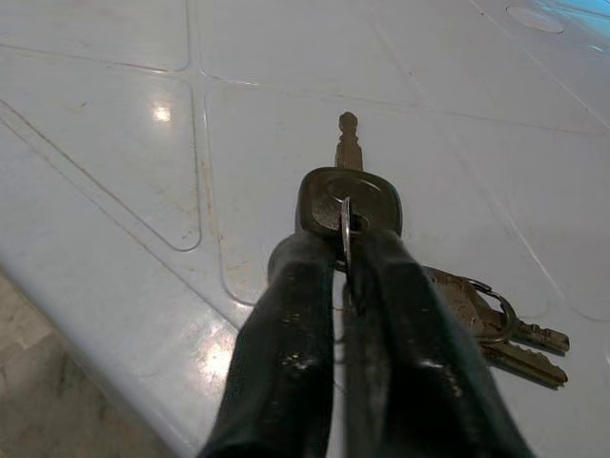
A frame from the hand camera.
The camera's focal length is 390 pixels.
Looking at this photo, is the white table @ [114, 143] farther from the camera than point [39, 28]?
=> No
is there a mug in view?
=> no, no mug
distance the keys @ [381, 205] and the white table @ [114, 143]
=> About 3.6in.
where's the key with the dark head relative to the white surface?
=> It's lying on top of the white surface.
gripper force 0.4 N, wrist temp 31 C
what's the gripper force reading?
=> 0.4 N
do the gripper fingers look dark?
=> yes, they're black
